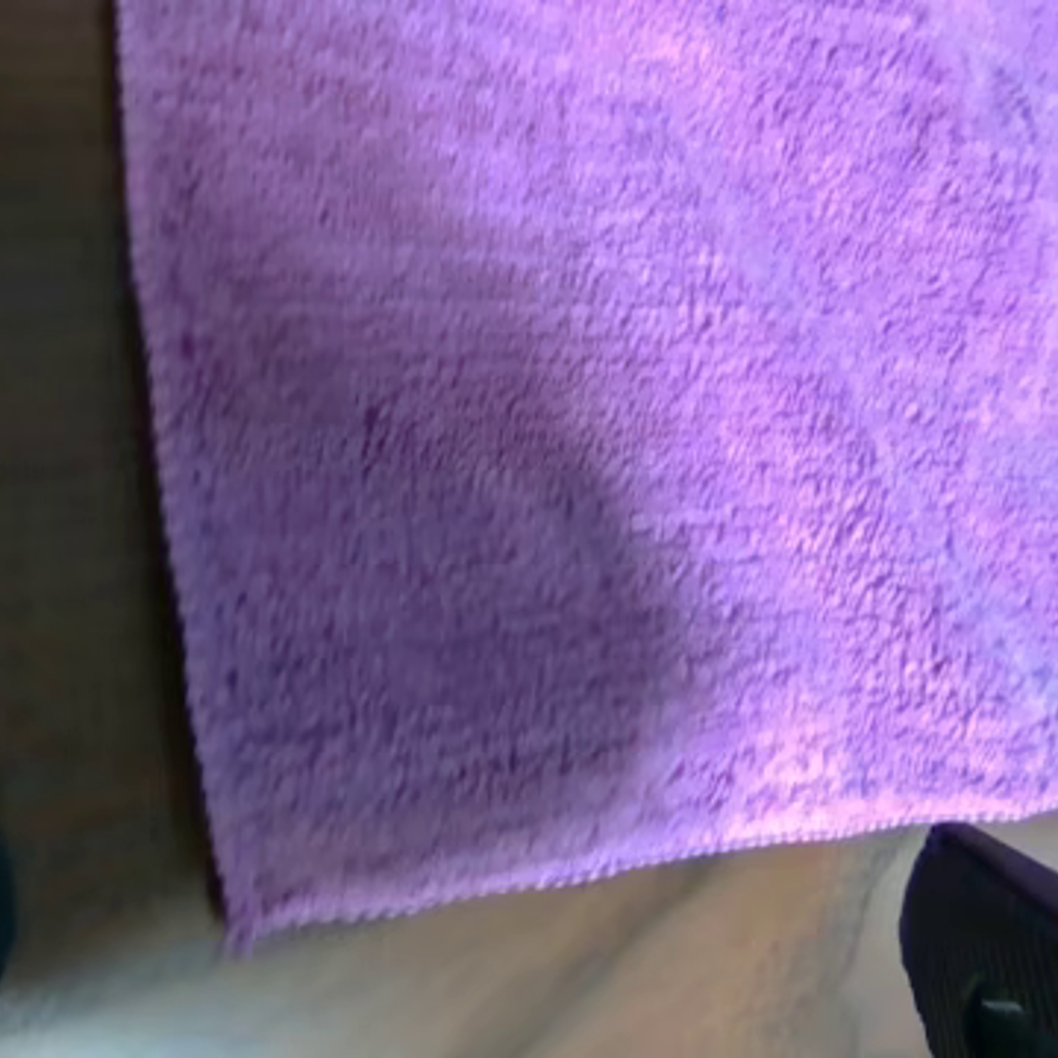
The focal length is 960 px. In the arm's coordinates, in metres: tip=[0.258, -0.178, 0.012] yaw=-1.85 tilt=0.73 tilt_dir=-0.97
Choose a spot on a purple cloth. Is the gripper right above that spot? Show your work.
Purple cloth: pixel (739, 333)
Spot straight below the gripper: (338, 819)
Error right in the image ≈ 0.061 m
Error up in the image ≈ 0.067 m
Image right, in the arm's axes = (cos(yaw), sin(yaw)) = (cos(-1.85), sin(-1.85)) = (-0.276, -0.961)
Image up, in the arm's axes = (-sin(yaw), cos(yaw)) = (0.961, -0.276)
Move = error right × image right + error up × image up = 0.061 × (-0.276, -0.961) + 0.067 × (0.961, -0.276) = (0.048, -0.077) m
New position = tip + move = (0.258, -0.178) + (0.048, -0.077) = (0.306, -0.255) m
Length of the move = √(0.048² + (-0.077)²) = 0.091 m
Lined up (within 0.02 m)? 0.091 ≥ 0.02, so no
